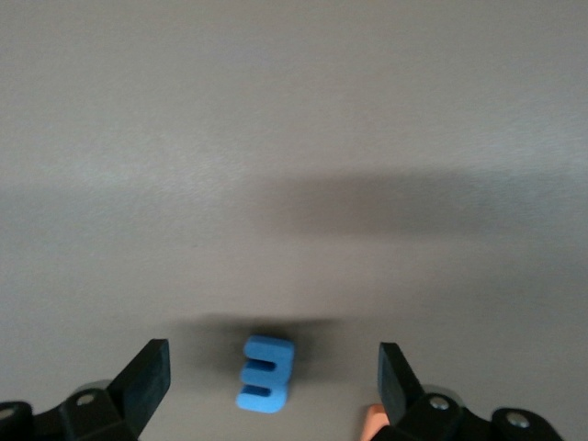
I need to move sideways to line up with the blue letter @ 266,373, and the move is 0.005 m to the left.
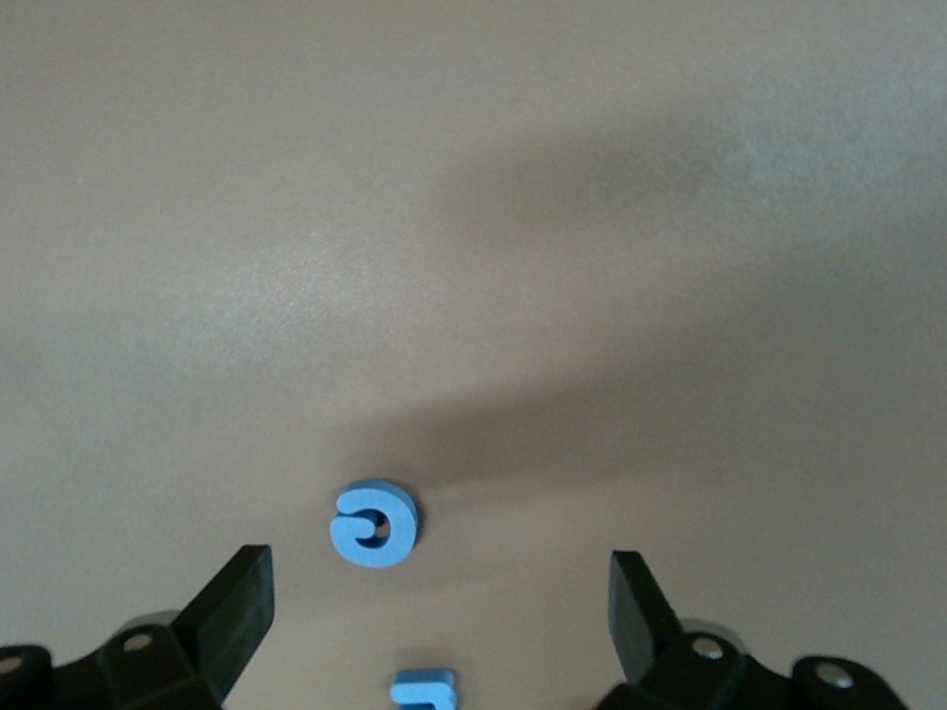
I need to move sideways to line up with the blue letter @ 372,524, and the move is 0.029 m to the left.
